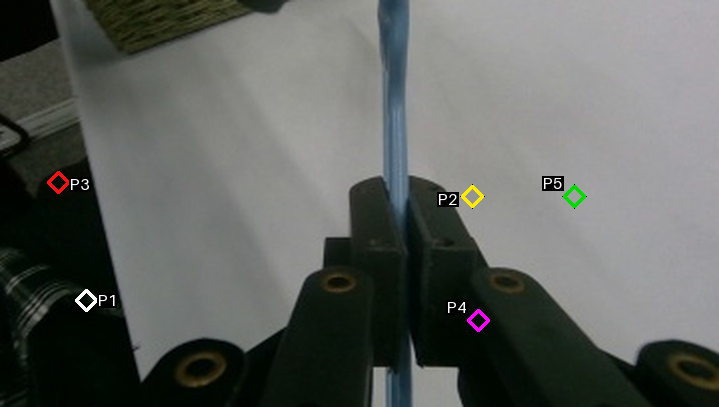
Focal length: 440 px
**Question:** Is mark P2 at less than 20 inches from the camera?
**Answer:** yes

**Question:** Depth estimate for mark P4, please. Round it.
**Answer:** 3 inches

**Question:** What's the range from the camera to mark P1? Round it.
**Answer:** 11 inches

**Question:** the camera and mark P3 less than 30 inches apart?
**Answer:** yes

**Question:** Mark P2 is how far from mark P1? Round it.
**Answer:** 10 inches

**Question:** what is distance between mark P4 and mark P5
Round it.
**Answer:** 9 inches

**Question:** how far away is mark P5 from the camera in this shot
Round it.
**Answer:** 10 inches

